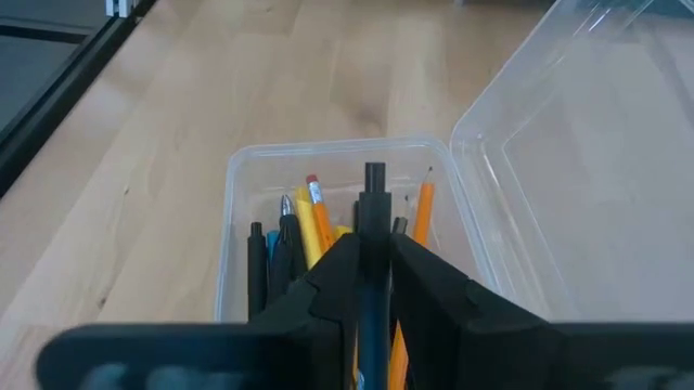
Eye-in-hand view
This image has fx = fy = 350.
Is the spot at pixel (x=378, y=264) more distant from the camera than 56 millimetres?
Yes.
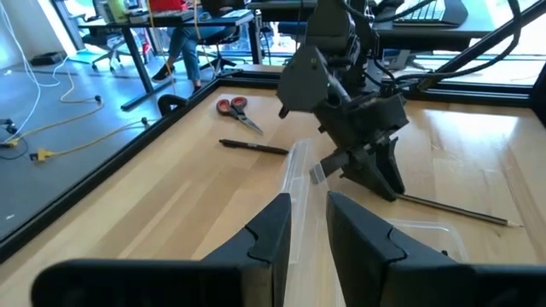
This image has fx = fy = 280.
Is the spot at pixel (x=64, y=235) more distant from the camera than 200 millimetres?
Yes.
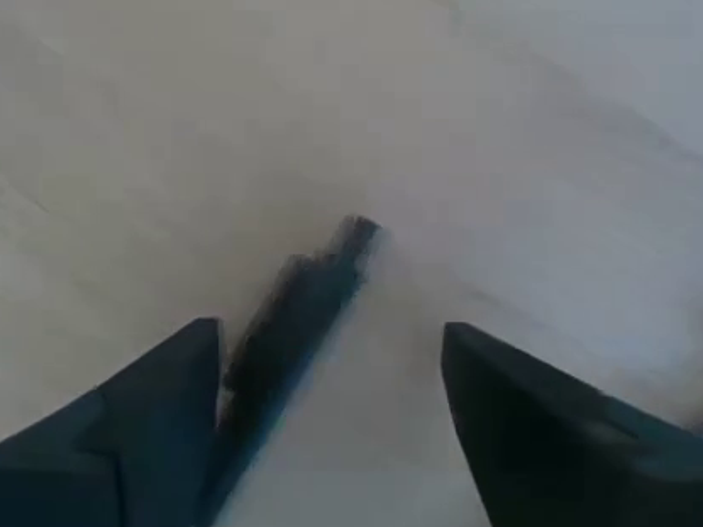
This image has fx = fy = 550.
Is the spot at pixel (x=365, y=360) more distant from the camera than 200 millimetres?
No.
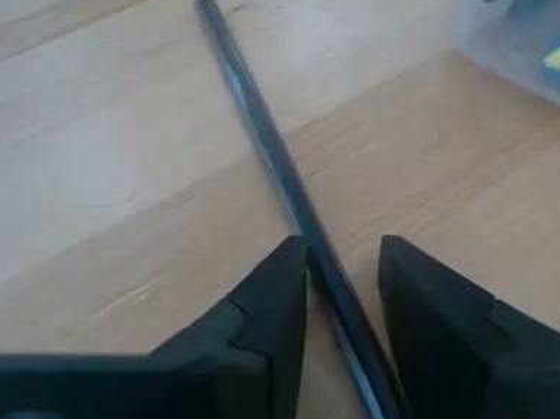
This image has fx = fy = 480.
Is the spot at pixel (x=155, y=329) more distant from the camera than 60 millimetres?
Yes.
